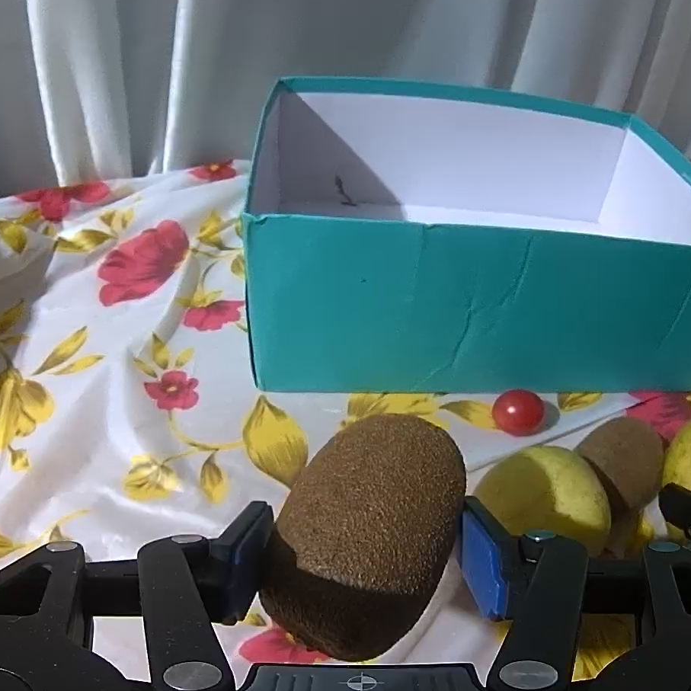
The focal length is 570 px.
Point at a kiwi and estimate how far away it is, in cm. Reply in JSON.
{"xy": [364, 535], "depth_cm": 11.9}
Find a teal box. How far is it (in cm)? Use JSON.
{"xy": [436, 239], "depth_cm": 23.7}
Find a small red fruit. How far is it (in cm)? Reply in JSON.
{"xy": [516, 411], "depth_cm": 28.5}
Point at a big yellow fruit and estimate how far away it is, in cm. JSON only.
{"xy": [542, 487], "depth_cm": 20.6}
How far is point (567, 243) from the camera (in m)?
0.240
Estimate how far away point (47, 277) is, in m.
0.358
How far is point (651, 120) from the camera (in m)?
0.596
